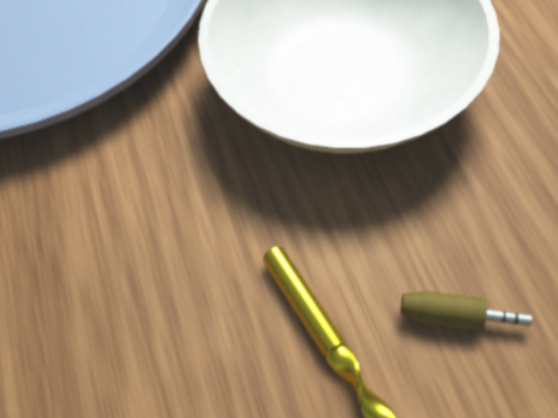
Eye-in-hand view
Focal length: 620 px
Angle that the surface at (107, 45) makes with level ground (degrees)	0 degrees
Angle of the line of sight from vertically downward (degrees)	31 degrees
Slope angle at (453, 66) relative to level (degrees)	48 degrees
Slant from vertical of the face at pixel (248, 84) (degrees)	49 degrees
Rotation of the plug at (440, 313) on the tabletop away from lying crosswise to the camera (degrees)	8 degrees
